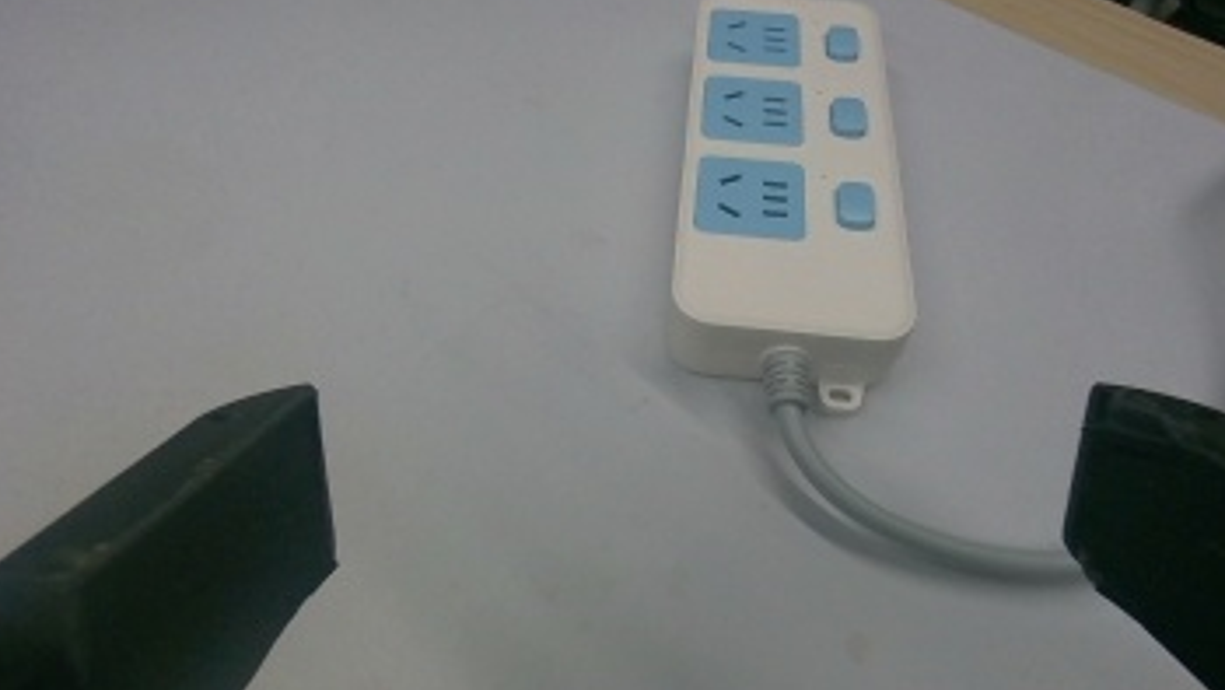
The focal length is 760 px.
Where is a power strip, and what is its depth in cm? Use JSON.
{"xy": [792, 278], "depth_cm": 22.1}
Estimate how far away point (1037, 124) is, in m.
0.304
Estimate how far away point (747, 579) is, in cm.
20.2
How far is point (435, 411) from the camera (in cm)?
22.9
